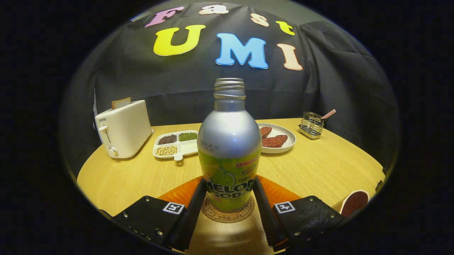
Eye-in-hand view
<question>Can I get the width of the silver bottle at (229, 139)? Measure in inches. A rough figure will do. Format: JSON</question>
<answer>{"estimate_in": 2}</answer>
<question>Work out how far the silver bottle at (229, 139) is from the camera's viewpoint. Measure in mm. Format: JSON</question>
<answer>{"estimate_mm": 83}</answer>
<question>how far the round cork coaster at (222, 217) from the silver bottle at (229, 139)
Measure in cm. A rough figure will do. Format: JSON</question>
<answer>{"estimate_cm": 13}</answer>
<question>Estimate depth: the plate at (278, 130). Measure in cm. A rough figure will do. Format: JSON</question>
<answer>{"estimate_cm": 40}</answer>
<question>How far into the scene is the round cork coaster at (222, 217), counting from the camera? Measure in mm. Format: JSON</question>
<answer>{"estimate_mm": 115}</answer>
